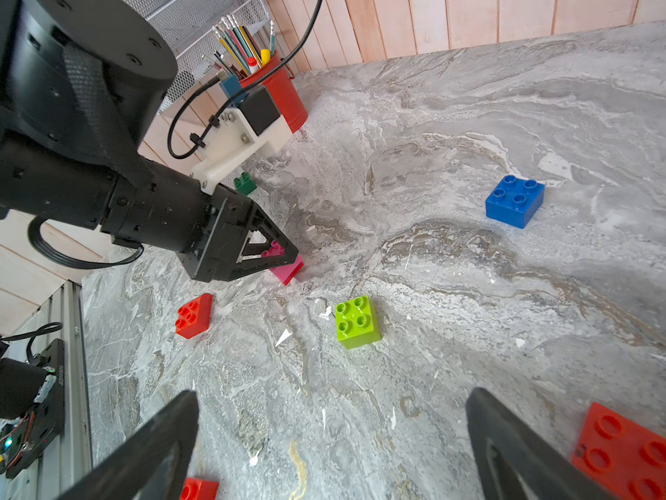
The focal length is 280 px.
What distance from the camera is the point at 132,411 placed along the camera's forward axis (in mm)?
323

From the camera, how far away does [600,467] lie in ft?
0.44

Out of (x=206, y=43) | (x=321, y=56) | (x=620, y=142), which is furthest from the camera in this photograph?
(x=321, y=56)

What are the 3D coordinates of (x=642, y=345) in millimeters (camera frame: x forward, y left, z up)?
(164, -183, -53)

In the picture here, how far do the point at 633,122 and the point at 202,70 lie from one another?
0.69 metres

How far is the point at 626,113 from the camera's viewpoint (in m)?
0.25

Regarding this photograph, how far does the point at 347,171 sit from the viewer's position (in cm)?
40.2

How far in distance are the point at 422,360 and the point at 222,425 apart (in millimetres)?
191

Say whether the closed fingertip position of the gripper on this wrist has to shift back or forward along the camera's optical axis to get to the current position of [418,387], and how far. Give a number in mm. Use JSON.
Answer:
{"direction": "forward", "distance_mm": 110}

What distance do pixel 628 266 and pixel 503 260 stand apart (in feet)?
0.24

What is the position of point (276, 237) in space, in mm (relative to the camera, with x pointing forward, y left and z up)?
(266, 54, 11)

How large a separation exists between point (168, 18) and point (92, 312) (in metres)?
0.53

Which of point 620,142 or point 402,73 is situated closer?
point 620,142

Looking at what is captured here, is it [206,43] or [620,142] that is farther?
[206,43]

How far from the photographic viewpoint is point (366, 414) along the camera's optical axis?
0.692 feet

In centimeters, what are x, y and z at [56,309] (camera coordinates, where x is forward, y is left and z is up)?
(57.1, 56.2, -11.3)

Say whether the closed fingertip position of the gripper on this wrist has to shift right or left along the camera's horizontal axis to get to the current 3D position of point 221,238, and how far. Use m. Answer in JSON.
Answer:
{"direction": "left", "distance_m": 0.084}

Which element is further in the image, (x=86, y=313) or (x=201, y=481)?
(x=86, y=313)

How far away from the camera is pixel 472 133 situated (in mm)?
329

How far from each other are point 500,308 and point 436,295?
1.88 inches

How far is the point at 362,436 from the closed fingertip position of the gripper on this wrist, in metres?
0.13

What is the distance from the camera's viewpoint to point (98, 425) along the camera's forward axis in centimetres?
33.5

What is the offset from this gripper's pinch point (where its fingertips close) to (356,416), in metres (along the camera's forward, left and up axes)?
(0.118, -0.016, -0.069)

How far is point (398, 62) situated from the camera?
525 mm

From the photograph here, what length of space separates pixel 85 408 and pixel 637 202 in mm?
607

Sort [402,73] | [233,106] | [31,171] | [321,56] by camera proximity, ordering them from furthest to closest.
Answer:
[321,56] > [402,73] > [233,106] > [31,171]

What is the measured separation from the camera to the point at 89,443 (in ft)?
1.07
